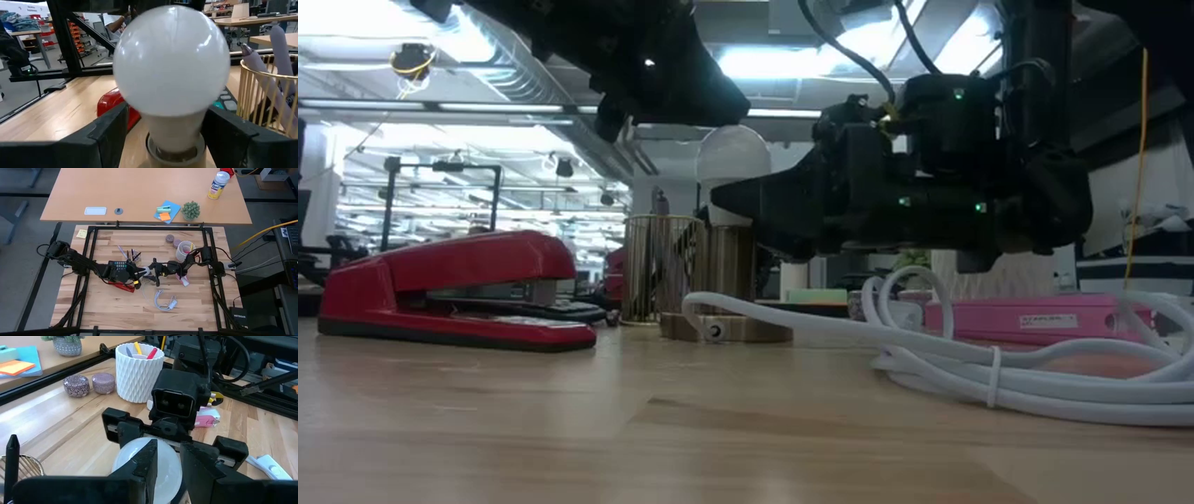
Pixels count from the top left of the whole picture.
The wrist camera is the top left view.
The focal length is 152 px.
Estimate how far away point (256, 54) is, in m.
0.133
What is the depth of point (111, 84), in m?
0.435
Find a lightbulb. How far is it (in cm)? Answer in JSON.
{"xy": [171, 60], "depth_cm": 5.6}
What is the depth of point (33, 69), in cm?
60.1
